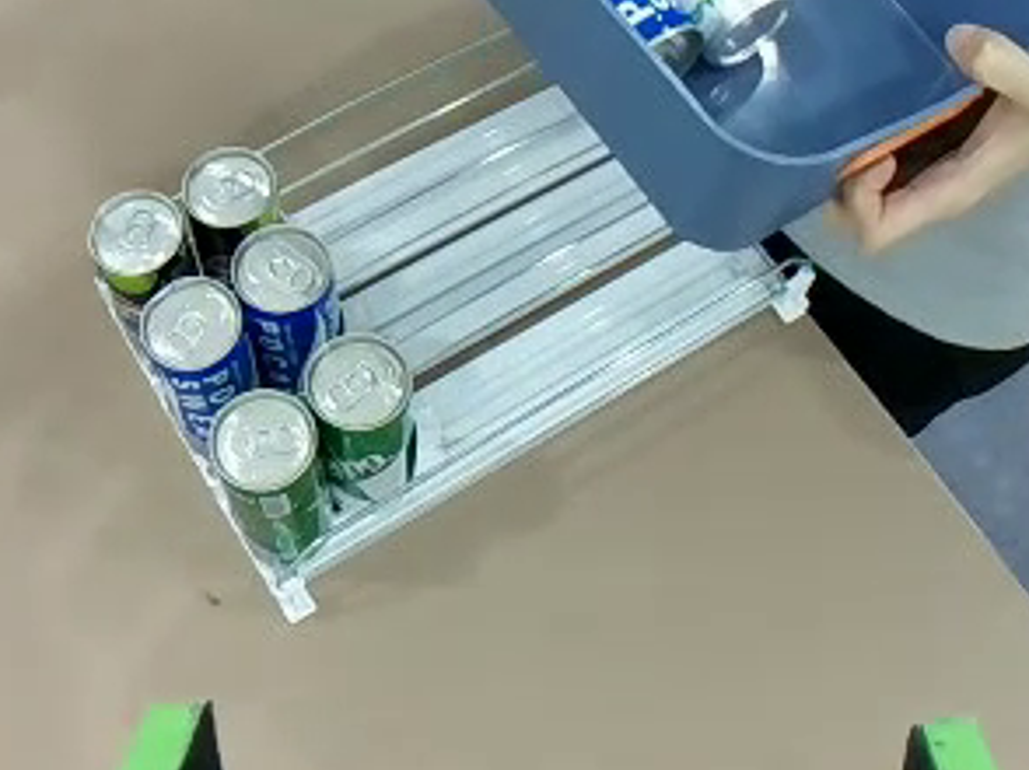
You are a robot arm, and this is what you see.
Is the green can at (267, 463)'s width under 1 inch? No
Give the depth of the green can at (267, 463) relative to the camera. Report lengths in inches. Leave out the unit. 23.1
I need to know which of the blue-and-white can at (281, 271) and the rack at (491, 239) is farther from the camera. rack
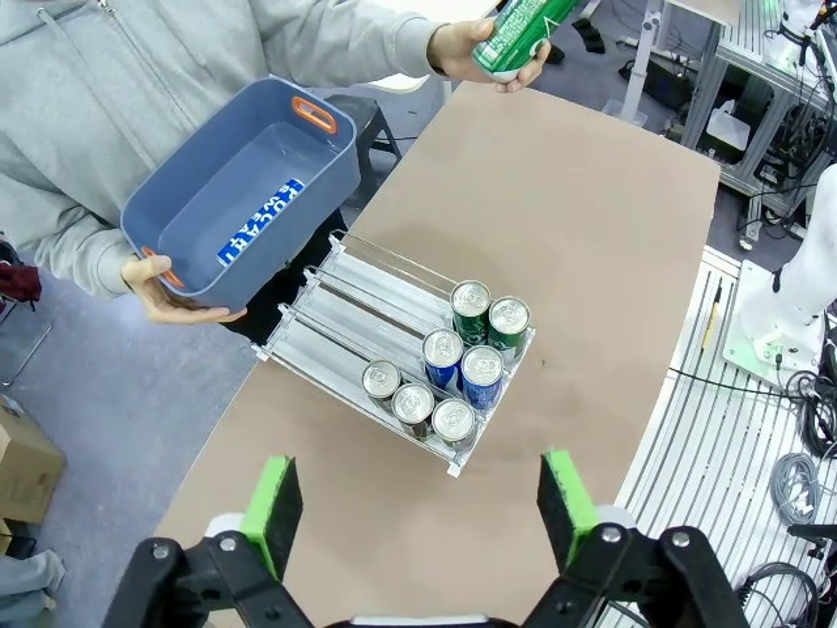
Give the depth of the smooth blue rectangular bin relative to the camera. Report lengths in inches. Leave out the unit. 24.0
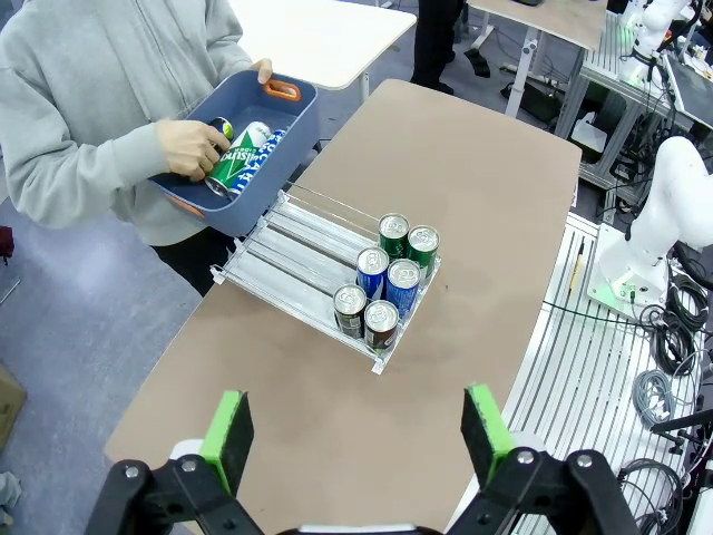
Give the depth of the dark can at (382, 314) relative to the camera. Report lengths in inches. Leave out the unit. 23.5
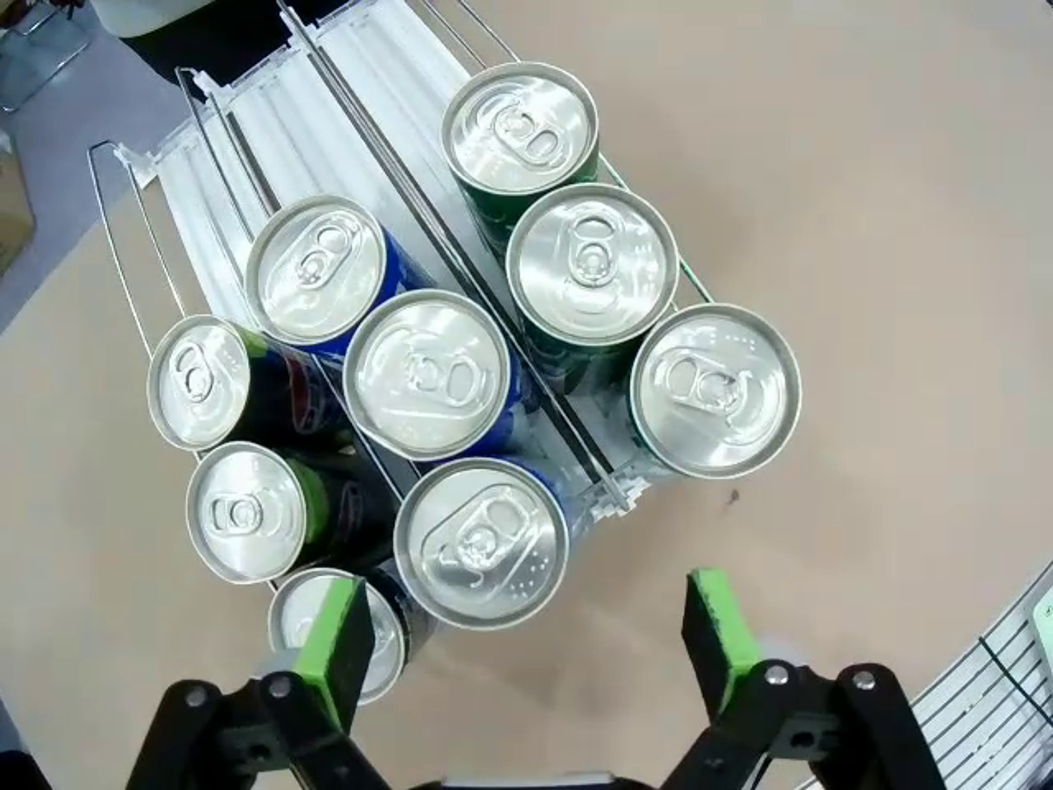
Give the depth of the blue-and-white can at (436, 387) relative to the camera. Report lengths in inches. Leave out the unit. 6.9
